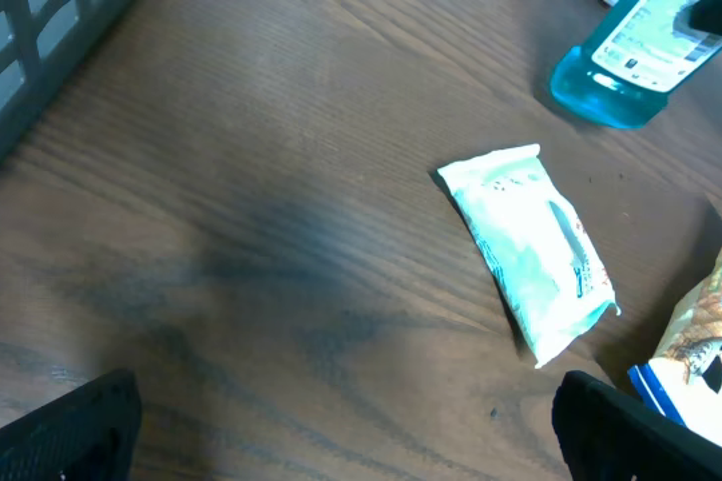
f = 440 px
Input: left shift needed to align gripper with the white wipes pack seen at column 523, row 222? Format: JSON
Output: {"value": false}
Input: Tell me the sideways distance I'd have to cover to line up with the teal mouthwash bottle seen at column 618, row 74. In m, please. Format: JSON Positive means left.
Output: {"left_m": -0.187}
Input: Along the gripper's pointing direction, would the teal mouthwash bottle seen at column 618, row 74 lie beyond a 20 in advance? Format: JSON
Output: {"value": false}
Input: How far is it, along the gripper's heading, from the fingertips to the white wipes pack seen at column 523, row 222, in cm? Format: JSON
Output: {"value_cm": 15.1}
